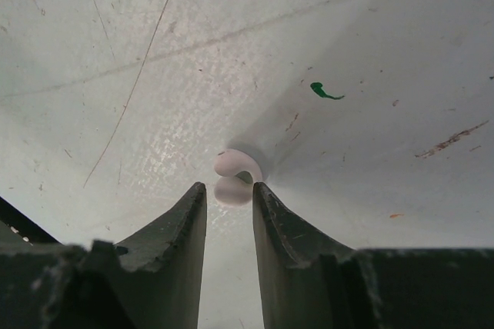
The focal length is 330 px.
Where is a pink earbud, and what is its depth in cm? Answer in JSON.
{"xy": [237, 164], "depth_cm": 15.3}
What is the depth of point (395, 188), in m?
0.133
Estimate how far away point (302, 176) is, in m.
0.147
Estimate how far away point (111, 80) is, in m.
0.159
